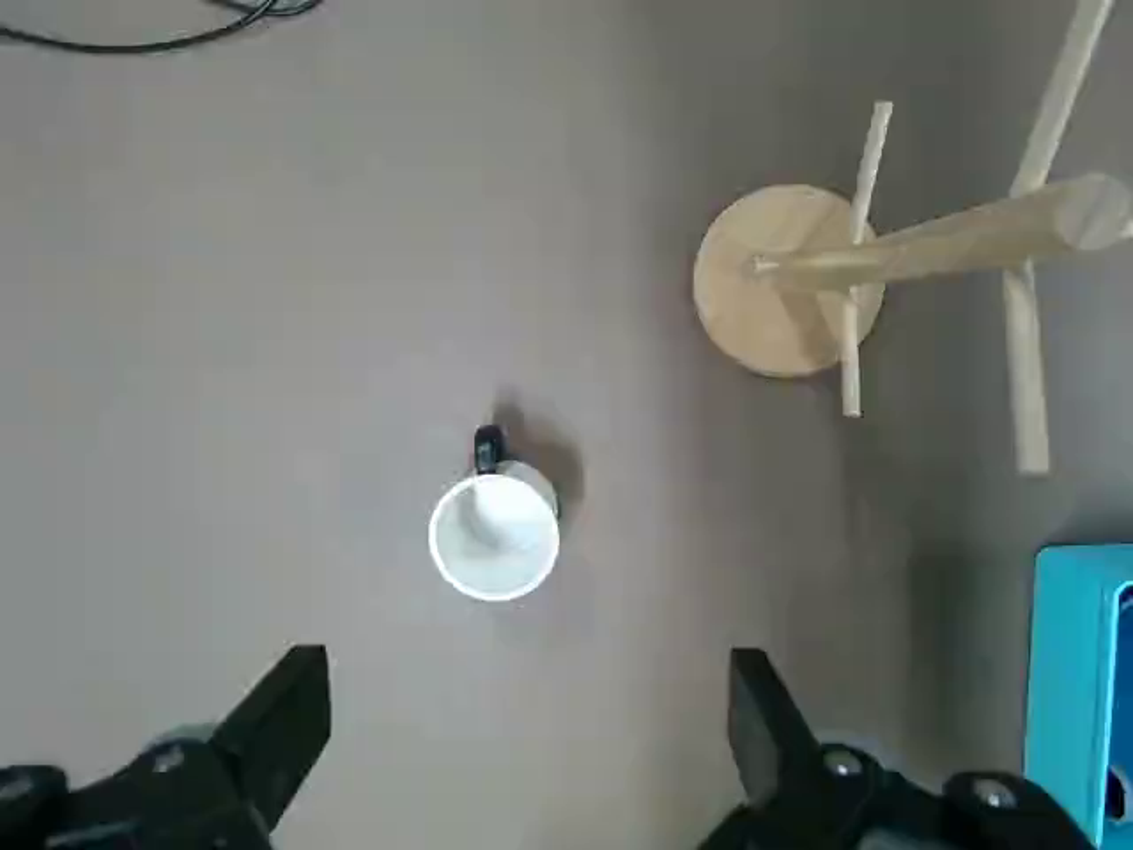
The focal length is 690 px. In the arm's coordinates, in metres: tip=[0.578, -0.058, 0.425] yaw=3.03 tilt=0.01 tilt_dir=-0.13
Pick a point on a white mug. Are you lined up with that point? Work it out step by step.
White mug: pixel (493, 526)
Where the gripper would land: (571, 431)
Gap right in the image ≈ -0.067 m
Gap up in the image ≈ -0.081 m
Image right, in the arm's axes = (cos(yaw), sin(yaw)) = (cos(3.03), sin(3.03)) = (-0.994, 0.111)
Image up, in the arm's axes = (-sin(yaw), cos(yaw)) = (-0.111, -0.994)
Move = gap right × image right + gap up × image up = -0.067 × (-0.994, 0.111) + (-0.081) × (-0.111, -0.994) = (0.076, 0.073) m
Target = tip + move = (0.578, -0.058) + (0.076, 0.073) = (0.654, 0.015) m
Distance to move = √(0.076² + 0.073²) = 0.105 m
Lined up (within 0.02 m)? 0.105 ≥ 0.02, so no
